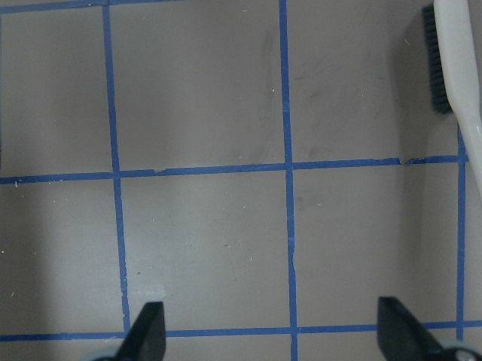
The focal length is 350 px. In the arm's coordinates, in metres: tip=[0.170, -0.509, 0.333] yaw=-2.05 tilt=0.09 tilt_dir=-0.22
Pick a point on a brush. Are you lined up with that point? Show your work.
Brush: pixel (452, 68)
Spot straight below the gripper: (259, 218)
Gap right in the picture ≈ 0.236 m
Gap up in the picture ≈ 0.185 m
Picture right, in the arm's axes = (cos(yaw), sin(yaw)) = (cos(-2.05), sin(-2.05)) = (-0.461, -0.887)
Picture up, in the arm's axes = (-sin(yaw), cos(yaw)) = (0.887, -0.461)
Move = gap right × picture right + gap up × picture up = 0.236 × (-0.461, -0.887) + 0.185 × (0.887, -0.461) = (0.055, -0.295) m
Goal = tip + move = (0.170, -0.509) + (0.055, -0.295) = (0.225, -0.804) m
Distance to move = √(0.055² + (-0.295)²) = 0.300 m
Lined up (within 0.02 m)? 0.300 ≥ 0.02, so no
